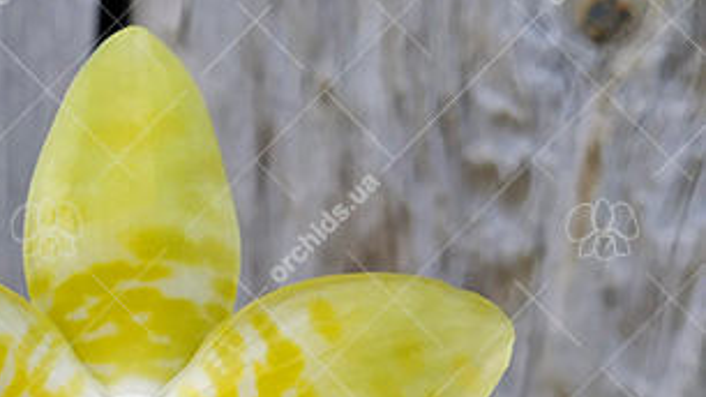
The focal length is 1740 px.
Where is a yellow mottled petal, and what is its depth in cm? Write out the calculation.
Location: (132, 218)
Edge pixels: (132, 28), (137, 388)
Size in pixels = sqrt((137 - 132)^2 + (388 - 28)^2) = 360 px
True size: about 3.0 cm
Distance = focal length * true size / size in pixels = 1740 * 3.0 / 360 = 14.5 cm
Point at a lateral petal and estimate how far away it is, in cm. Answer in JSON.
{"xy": [338, 379], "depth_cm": 14.2}
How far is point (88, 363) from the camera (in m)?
0.15
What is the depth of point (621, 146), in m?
0.19
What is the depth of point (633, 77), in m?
0.19
